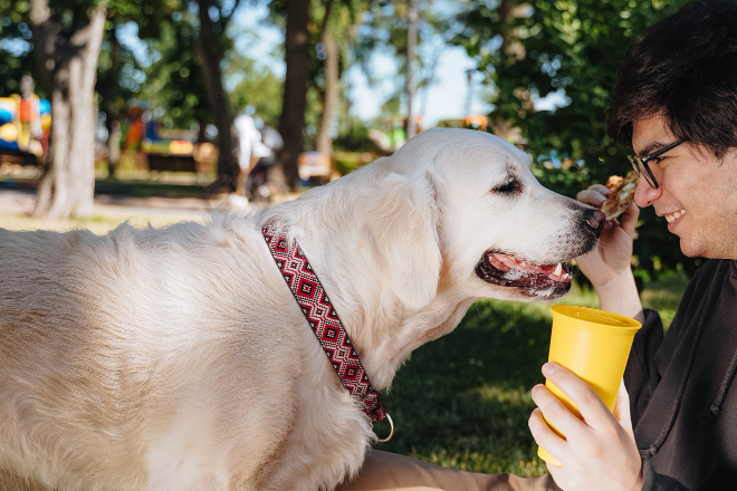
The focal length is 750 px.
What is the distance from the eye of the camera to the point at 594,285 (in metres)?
2.77

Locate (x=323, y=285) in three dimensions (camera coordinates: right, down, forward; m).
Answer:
(-0.14, 0.13, 2.43)

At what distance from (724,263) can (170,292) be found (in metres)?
1.69

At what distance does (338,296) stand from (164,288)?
532mm

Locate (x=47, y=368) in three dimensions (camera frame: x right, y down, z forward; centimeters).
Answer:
(-92, 36, 223)

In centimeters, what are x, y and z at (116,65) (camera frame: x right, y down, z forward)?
(-1038, -745, 3261)

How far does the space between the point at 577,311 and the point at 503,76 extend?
11.4ft

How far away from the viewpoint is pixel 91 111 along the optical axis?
12850 millimetres

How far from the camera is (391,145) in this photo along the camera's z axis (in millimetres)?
35122

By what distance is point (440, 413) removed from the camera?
193 inches

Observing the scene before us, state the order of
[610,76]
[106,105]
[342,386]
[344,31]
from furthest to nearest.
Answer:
[344,31]
[106,105]
[610,76]
[342,386]

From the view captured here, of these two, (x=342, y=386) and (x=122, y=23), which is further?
(x=122, y=23)

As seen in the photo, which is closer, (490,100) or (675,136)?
(675,136)

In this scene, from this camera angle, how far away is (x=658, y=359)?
7.83ft

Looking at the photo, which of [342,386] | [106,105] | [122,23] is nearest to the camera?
[342,386]

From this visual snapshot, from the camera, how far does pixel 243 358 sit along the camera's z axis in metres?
2.25

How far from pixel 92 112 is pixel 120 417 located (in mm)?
11590

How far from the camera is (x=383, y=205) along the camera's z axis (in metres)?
2.44

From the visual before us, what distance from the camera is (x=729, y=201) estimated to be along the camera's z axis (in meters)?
1.92

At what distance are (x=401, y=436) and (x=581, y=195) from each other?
2.15 meters

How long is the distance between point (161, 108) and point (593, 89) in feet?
177

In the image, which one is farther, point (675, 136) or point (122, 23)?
point (122, 23)

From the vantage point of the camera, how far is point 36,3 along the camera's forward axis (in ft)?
40.4
